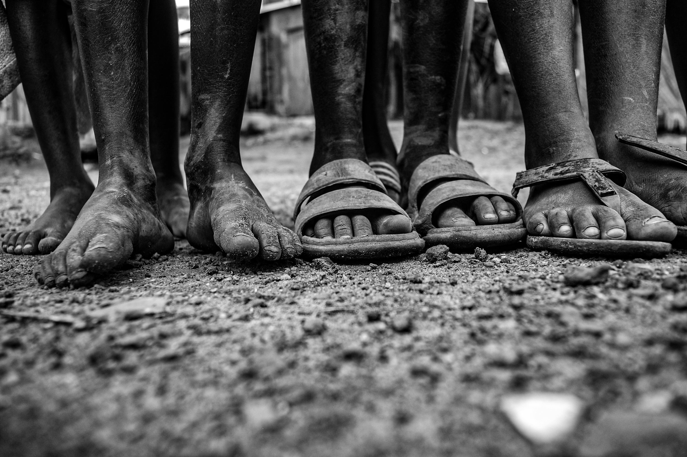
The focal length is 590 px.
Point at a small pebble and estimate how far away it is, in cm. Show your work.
Location: (543, 415)
Edges: (501, 409), (579, 418)
Span in the image = √((579 - 501)² + (418 - 409)²) = 79 px
Actual span ≈ 2.9 cm
Depth = focal length × actual span / span in the image = 590 × 2.9 / 79 = 21.7 cm
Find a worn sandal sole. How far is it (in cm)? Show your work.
Location: (600, 247)
Edges: (527, 243), (670, 250)
Span in the image = √((670 - 527)² + (250 - 243)²) = 143 px
Actual span ≈ 8.8 cm
Depth = focal length × actual span / span in the image = 590 × 8.8 / 143 = 36.3 cm
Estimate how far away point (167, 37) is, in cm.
54.7
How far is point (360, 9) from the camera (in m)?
0.46
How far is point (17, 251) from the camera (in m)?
0.46
